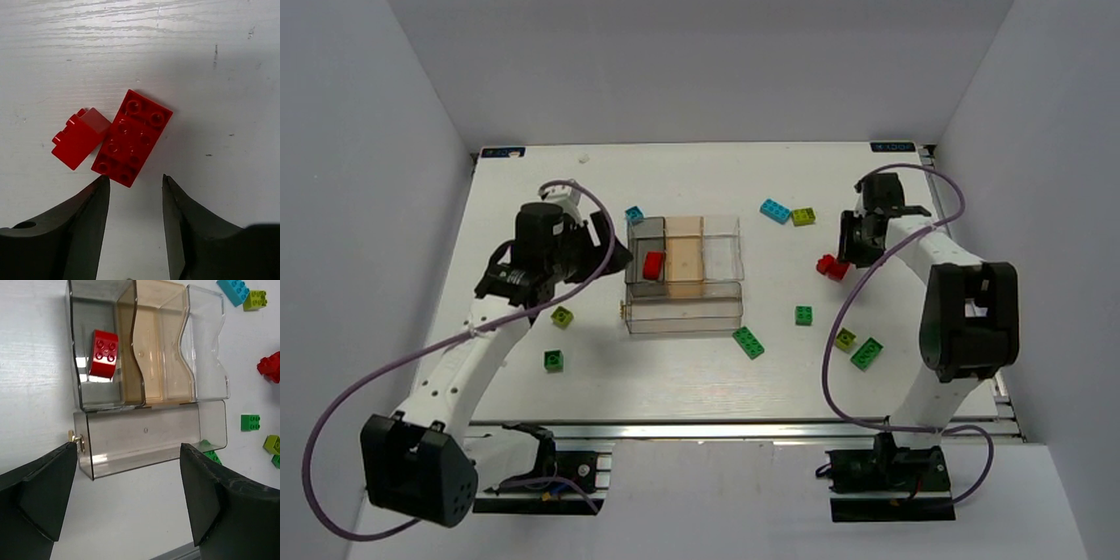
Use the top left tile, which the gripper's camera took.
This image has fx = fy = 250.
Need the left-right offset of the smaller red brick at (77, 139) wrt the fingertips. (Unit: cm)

Left: 3.7 cm

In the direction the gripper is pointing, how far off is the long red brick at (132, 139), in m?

0.029 m

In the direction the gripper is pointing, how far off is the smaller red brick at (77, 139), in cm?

2.3 cm

